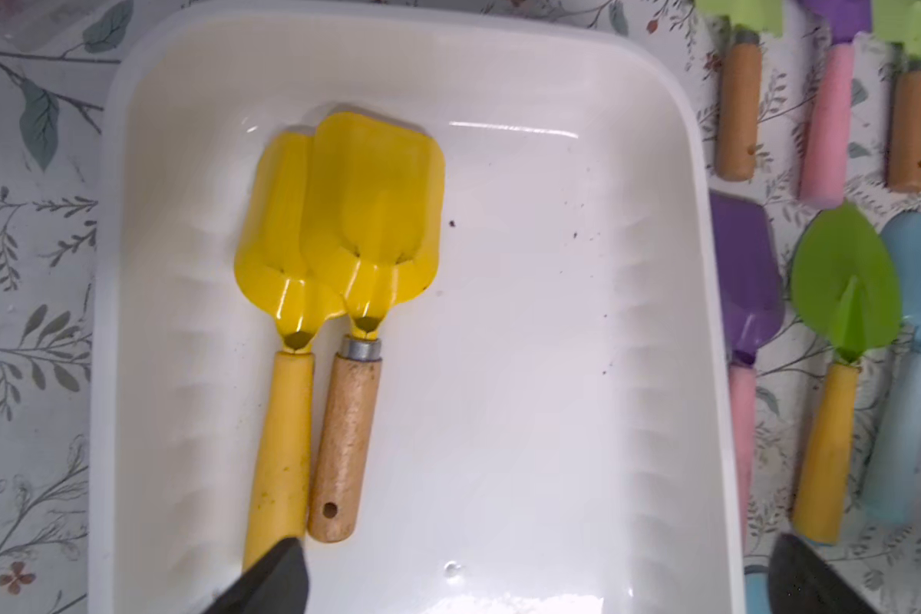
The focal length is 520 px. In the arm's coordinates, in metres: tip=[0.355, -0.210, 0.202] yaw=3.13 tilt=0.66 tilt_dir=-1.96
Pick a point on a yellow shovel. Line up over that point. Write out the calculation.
Yellow shovel: at (374, 196)
Going straight down, the gripper lands at: (438, 425)
Error right in the picture ≈ -0.036 m
Error up in the picture ≈ 0.103 m
Picture right, in the arm's axes = (cos(yaw), sin(yaw)) = (cos(3.13), sin(3.13)) = (-1.000, 0.012)
Picture up, in the arm's axes = (-sin(yaw), cos(yaw)) = (-0.012, -1.000)
Move = error right · picture right + error up · picture up = -0.036 · (-1.000, 0.012) + 0.103 · (-0.012, -1.000) = (0.035, -0.103) m
New position = tip + move = (0.355, -0.210) + (0.035, -0.103) = (0.390, -0.313) m
Length of the move = √(0.035² + (-0.103)²) = 0.109 m
Lined up to begin with (within 0.02 m)? 0.109 ≥ 0.02, so no
